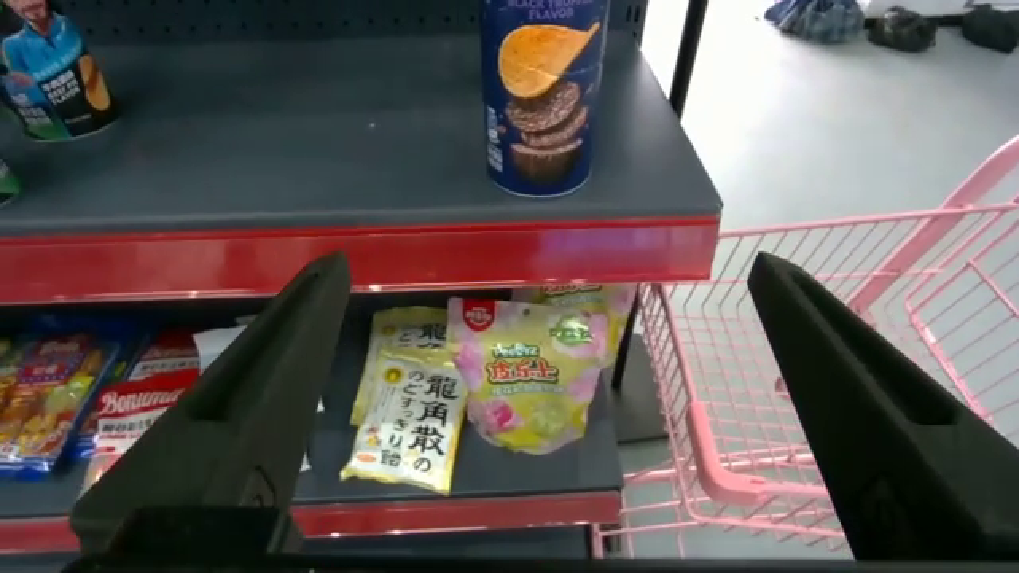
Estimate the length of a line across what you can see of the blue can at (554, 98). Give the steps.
Actual span ≈ 5.9 cm
Edge pixels: (484, 98), (596, 98)
Span in pixels = 596 − 484 = 112 px
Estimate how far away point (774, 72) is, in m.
2.597
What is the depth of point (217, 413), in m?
0.078
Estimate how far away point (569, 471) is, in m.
0.621
